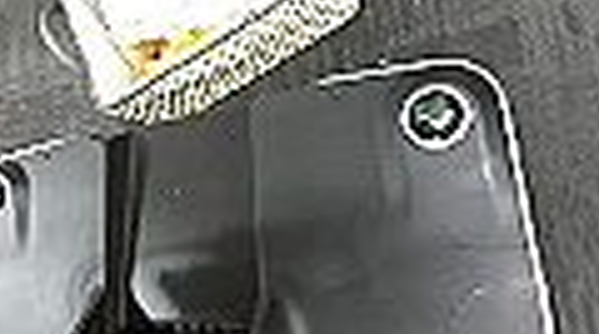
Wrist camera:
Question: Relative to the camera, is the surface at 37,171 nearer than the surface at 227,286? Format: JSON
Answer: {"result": false}

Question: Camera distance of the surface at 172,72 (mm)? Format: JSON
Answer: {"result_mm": 603}

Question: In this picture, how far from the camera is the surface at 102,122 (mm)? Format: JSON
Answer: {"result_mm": 821}

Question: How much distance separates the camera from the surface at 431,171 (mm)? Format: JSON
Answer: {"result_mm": 392}

